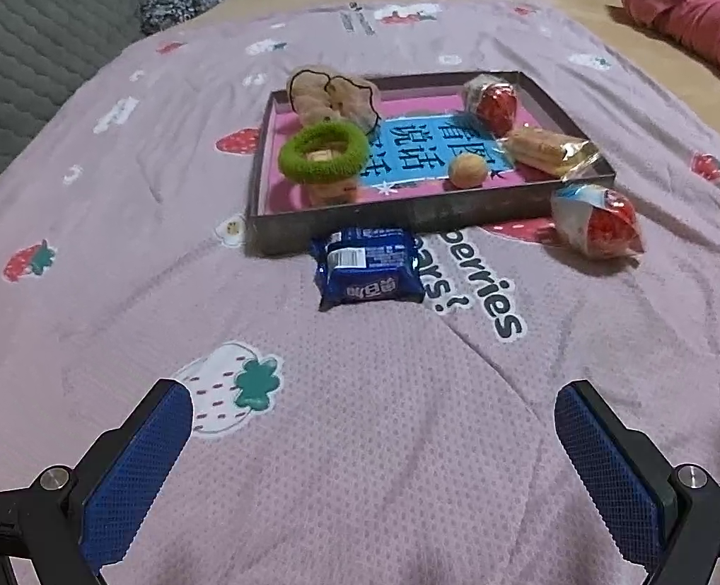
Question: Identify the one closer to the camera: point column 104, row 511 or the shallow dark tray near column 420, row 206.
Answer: Point column 104, row 511

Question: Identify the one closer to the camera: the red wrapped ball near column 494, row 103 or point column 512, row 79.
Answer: The red wrapped ball near column 494, row 103

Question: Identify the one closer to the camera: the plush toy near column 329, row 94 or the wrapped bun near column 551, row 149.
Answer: The wrapped bun

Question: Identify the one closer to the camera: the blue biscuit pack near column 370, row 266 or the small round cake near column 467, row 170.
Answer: The blue biscuit pack

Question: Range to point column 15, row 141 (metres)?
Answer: 0.544 m

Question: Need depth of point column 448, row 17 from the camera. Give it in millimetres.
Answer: 669 mm

